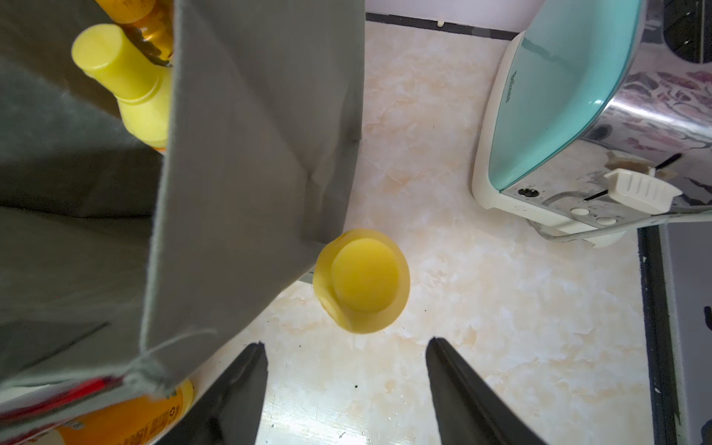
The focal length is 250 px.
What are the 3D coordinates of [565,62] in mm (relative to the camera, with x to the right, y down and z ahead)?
(199, -128, 226)

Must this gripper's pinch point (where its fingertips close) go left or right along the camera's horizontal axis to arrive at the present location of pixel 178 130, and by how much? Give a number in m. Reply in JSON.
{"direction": "left", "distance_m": 0.049}

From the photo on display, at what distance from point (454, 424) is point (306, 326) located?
0.878 ft

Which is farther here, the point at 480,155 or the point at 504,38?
the point at 504,38

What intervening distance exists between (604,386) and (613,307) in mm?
87

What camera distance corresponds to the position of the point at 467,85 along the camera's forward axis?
398 millimetres

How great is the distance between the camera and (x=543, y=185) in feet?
0.883

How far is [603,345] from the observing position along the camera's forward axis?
30.3cm

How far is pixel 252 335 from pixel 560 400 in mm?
375

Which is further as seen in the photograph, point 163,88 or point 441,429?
point 163,88

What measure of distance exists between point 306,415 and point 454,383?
0.295m

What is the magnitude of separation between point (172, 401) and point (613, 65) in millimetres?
488

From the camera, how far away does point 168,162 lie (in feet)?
0.228

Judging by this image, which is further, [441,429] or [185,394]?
[185,394]

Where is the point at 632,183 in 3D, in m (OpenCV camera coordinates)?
(0.235, -0.023, 0.204)

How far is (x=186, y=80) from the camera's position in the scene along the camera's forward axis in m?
0.074

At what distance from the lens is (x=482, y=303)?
31.8cm

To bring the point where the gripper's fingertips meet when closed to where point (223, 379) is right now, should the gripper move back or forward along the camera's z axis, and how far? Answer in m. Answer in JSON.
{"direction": "back", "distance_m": 0.022}

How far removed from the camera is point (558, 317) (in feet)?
1.021

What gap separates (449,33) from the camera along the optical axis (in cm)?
42.6

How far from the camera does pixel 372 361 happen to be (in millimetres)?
306

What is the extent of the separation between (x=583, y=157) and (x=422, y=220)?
172 millimetres

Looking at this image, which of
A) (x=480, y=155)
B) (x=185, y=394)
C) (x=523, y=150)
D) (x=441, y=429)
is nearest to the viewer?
(x=441, y=429)

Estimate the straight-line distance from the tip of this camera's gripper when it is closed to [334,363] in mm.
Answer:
244

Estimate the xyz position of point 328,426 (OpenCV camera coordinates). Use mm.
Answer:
(-22, 232, 291)

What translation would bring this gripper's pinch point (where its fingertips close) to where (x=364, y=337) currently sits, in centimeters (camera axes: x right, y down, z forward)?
(2.1, 9.4, 21.7)

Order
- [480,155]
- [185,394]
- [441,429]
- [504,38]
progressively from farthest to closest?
[504,38] → [480,155] → [185,394] → [441,429]
